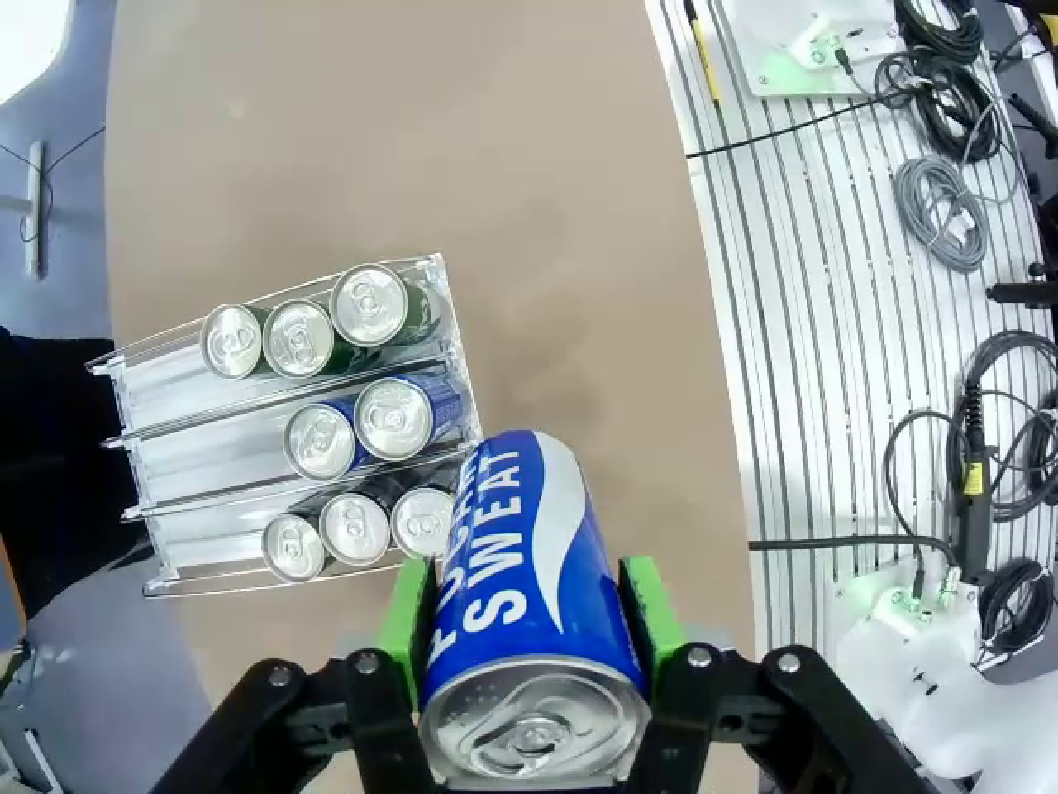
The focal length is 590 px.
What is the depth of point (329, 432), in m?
0.37
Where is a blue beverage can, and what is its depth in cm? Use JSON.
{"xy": [534, 685], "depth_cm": 10.3}
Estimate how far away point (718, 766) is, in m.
0.52
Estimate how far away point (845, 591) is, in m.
0.63
